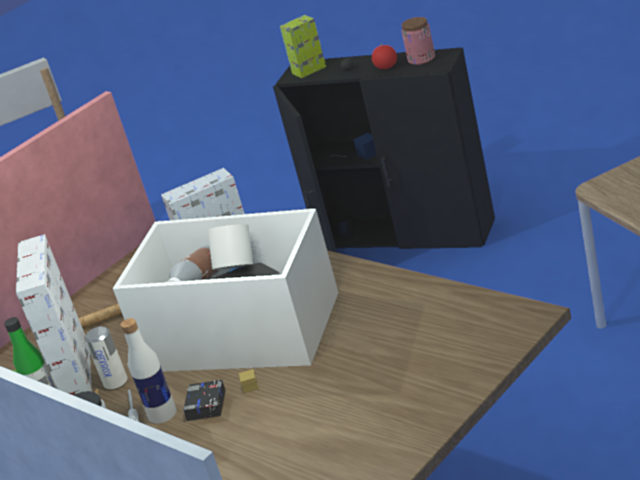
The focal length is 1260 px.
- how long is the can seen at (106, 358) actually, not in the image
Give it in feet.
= 0.5
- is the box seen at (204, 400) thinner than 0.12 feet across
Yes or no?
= no
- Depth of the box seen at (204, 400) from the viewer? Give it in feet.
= 8.3
